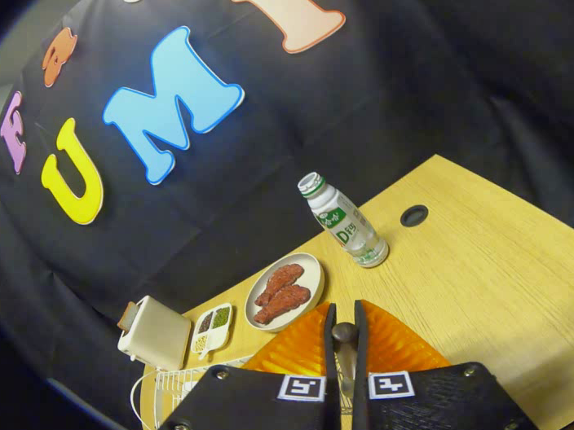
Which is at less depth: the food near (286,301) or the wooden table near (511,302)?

wooden table

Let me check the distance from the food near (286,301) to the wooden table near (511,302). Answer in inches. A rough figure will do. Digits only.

15

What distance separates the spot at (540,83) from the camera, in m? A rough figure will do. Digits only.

0.29

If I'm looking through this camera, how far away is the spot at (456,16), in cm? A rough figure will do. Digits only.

34

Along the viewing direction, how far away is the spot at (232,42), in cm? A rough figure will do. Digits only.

48

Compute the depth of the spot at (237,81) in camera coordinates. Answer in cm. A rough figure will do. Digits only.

53

